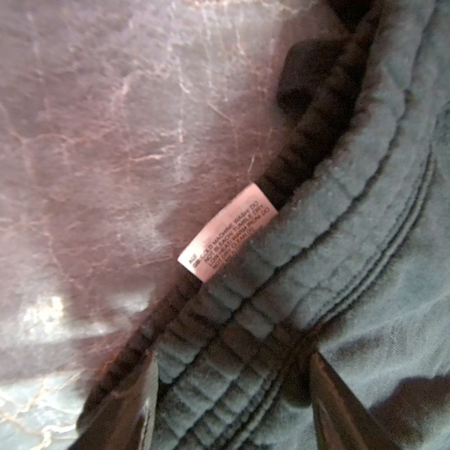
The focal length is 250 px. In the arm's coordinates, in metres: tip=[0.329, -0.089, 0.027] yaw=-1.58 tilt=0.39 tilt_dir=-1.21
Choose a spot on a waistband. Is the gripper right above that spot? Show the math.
Waistband: pixel (264, 296)
Where the gripper would land: (230, 369)
Error right in the picture ≈ 0.011 m
Error up in the picture ≈ 0.028 m
Picture right, in the arm's axes = (cos(yaw), sin(yaw)) = (cos(-1.58), sin(-1.58)) = (-0.009, -1.000)
Picture up, in the arm's axes = (-sin(yaw), cos(yaw)) = (1.000, -0.009)
Move = error right × picture right + error up × picture up = 0.011 × (-0.009, -1.000) + 0.028 × (1.000, -0.009) = (0.028, -0.011) m
Goal = tip + move = (0.329, -0.089) + (0.028, -0.011) = (0.357, -0.100) m
Distance to move = √(0.028² + (-0.011)²) = 0.030 m
Lined up (within 0.02 m)? 0.030 ≥ 0.02, so no
